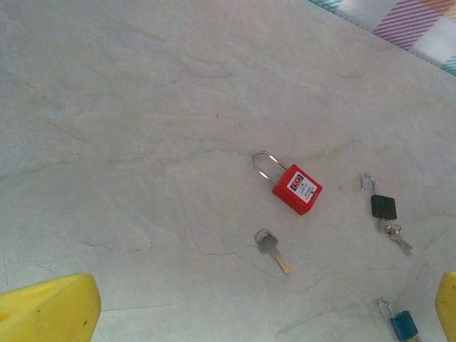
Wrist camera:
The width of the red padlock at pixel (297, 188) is 42 mm.
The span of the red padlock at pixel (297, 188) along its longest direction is 89 mm.
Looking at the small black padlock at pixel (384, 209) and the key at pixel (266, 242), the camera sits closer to the key.
